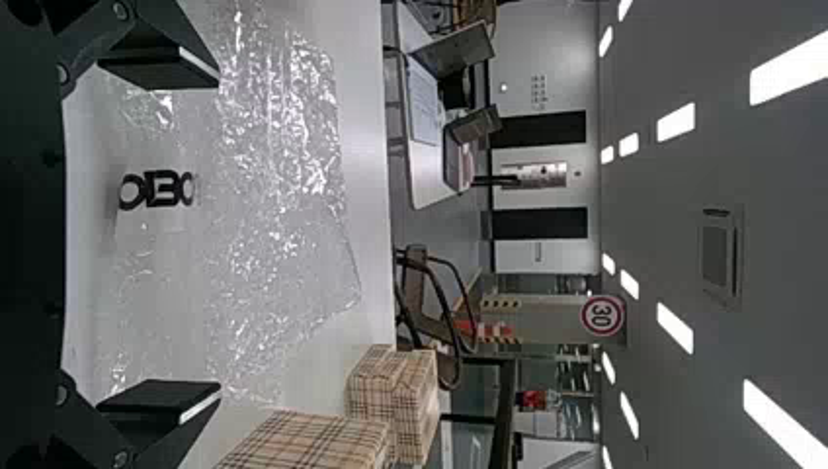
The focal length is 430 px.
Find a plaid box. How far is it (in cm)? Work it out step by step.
Location: (299, 440)
Opposite edges: (247, 439), (387, 439)
Apparent size = 387 − 247 = 140 px
True size ≈ 11.1 cm
Distance from the camera = focal length × true size / apparent size = 430 × 11.1 / 140 = 34.1 cm
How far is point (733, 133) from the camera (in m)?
3.55
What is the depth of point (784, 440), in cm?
290.9
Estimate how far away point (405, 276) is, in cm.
210.2
